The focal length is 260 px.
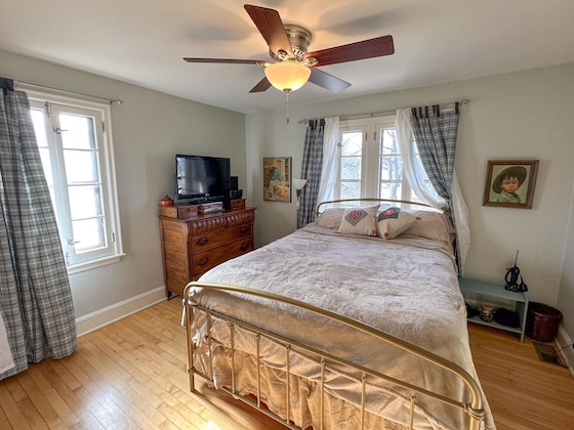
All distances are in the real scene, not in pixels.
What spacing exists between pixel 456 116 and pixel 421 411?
2673mm

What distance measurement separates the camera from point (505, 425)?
1601mm

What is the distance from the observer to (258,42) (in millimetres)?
1888

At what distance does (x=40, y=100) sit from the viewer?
7.19ft

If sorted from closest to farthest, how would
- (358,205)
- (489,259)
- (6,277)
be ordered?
(6,277)
(489,259)
(358,205)

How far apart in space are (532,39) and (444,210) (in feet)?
5.13

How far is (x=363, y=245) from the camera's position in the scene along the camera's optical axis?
8.04ft

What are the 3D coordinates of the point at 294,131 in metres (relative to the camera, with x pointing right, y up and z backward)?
(0.11, 1.20, -3.75)

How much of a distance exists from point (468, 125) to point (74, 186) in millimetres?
3903

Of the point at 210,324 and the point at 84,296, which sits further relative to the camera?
the point at 84,296

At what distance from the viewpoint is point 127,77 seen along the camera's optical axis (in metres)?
2.60

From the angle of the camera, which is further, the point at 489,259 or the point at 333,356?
the point at 489,259

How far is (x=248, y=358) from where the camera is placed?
160 centimetres

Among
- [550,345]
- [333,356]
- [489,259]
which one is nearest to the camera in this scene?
[333,356]

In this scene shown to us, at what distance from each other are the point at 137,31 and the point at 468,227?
3.39m

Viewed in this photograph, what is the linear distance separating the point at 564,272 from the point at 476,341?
1014mm

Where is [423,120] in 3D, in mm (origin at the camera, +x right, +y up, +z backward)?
(1482, 1026, -2809)

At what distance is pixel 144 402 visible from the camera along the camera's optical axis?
70.5 inches

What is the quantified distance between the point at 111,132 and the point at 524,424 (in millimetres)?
3958

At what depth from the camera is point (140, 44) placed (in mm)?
1927

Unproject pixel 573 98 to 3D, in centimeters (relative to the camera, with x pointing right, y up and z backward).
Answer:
(250, 101, -225)

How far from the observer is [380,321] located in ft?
4.03

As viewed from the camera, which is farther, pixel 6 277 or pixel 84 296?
pixel 84 296
